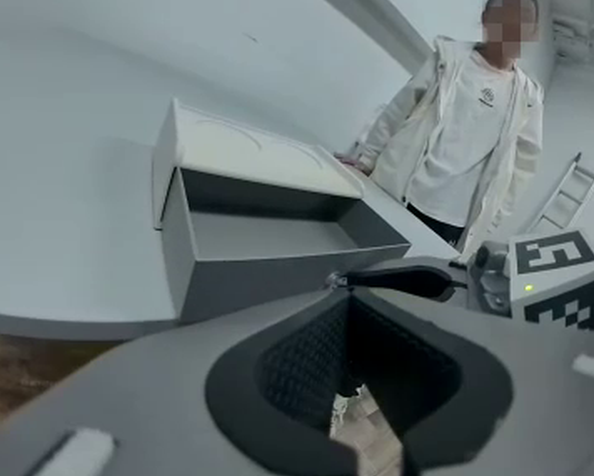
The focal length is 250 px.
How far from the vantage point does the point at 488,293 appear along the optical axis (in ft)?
0.468

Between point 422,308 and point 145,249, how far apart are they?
0.209 meters

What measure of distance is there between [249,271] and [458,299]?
0.493 feet

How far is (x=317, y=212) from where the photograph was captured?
0.334 meters

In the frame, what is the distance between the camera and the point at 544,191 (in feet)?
6.147

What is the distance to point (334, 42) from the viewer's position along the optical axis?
93.8 cm

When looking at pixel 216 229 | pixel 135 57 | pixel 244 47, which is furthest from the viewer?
pixel 244 47

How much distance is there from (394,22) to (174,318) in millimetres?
1448

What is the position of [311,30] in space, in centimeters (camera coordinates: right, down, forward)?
(2.0, -89.7, 87.4)

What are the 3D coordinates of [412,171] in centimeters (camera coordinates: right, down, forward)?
(30.5, -17.0, 60.1)

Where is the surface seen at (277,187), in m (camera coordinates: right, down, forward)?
(-0.021, -0.052, 0.265)

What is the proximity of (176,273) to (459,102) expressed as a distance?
71.5cm

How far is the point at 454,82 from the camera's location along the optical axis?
19.65 inches

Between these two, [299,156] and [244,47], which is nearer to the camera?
[299,156]

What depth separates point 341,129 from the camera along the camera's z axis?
1289 mm

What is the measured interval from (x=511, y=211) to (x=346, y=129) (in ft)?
3.194

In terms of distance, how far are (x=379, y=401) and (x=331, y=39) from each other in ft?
4.204

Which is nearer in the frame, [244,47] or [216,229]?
[216,229]

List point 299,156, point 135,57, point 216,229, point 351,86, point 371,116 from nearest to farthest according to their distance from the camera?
1. point 216,229
2. point 299,156
3. point 135,57
4. point 351,86
5. point 371,116

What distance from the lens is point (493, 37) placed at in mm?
419

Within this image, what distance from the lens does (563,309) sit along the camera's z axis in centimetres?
9.5

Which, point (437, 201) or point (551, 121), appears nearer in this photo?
point (437, 201)

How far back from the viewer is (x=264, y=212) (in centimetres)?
29.7
